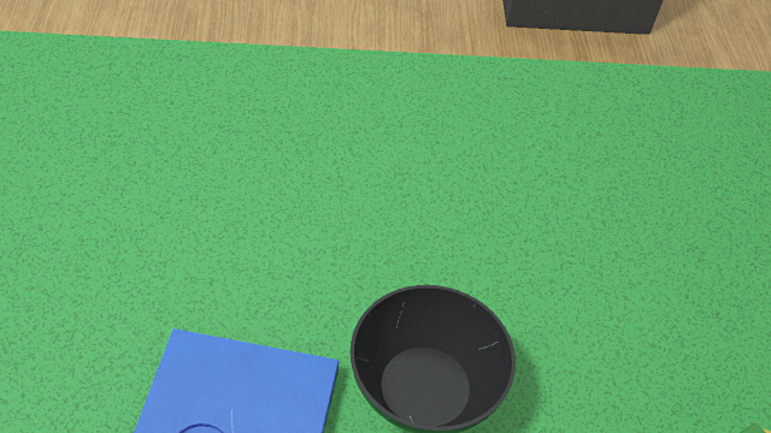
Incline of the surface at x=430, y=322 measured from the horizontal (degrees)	60
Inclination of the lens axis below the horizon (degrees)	51
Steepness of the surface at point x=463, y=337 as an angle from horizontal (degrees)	59
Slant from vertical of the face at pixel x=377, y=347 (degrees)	31
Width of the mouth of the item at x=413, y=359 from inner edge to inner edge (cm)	8.2
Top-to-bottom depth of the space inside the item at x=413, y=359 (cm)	3.5
